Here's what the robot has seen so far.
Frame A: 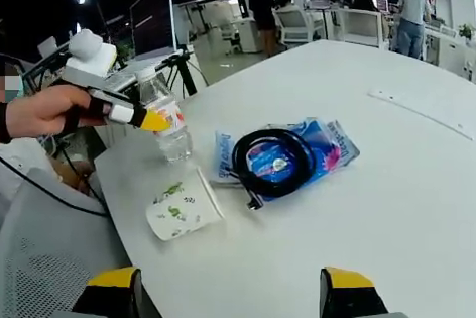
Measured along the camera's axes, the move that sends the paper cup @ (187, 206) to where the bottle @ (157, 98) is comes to 0.059 m to the left, 0.150 m up and 0.067 m forward.
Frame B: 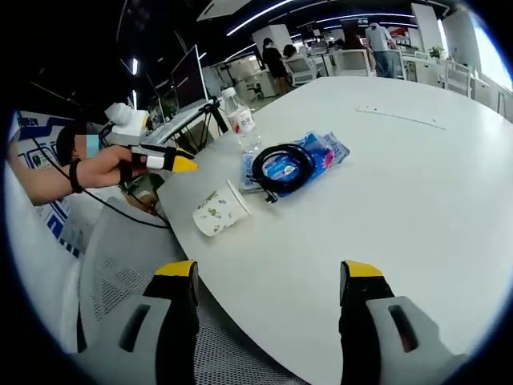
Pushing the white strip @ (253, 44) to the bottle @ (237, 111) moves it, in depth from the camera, closer
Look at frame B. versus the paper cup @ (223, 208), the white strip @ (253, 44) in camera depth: farther
